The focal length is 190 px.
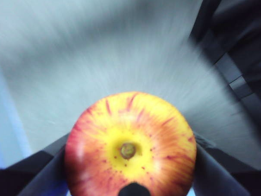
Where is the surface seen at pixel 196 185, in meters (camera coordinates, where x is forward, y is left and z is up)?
(0.108, -0.036, -0.048)

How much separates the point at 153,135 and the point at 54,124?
195mm

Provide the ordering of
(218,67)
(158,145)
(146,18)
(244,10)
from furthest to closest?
(146,18), (218,67), (244,10), (158,145)

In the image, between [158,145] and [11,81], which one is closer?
[158,145]

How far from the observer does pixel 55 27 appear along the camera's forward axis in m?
0.278

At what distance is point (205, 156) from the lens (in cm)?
9.5

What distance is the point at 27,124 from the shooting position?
0.826 ft

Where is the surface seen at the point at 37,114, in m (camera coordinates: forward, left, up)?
(0.253, 0.120, -0.021)

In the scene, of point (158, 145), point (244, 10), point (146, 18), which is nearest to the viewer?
point (158, 145)

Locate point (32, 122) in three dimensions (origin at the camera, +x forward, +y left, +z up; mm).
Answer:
(252, 125, -31)

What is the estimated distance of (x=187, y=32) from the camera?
25.9cm

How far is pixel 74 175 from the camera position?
87 mm

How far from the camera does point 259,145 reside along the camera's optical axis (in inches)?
8.83

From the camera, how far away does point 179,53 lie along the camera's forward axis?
25.5 centimetres

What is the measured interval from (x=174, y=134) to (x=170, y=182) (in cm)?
2.0

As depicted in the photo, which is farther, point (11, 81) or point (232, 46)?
point (11, 81)

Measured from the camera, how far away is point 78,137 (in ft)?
0.296

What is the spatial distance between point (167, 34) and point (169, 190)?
221 millimetres

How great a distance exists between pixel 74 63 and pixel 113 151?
20.3cm

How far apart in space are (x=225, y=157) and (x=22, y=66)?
271 mm

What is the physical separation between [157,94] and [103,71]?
0.254 ft

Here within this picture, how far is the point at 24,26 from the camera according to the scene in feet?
0.927

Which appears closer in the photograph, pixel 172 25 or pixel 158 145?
pixel 158 145
